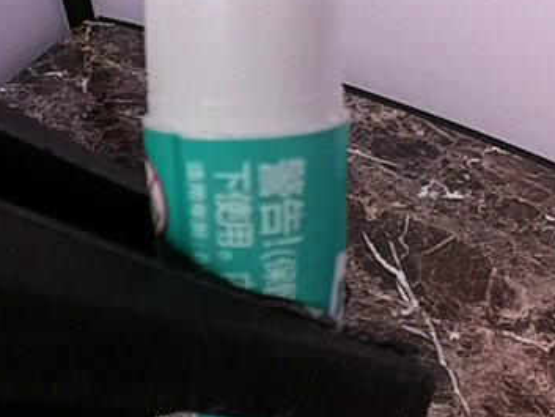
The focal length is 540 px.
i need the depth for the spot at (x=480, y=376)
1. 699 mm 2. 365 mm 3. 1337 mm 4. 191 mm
2. 365 mm
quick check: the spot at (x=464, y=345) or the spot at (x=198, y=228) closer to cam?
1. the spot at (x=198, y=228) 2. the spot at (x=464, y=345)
1. the spot at (x=198, y=228)
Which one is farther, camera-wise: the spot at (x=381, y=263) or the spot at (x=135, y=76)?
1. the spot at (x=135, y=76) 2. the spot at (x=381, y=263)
1. the spot at (x=135, y=76)
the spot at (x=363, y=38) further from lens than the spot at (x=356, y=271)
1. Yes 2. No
1. Yes
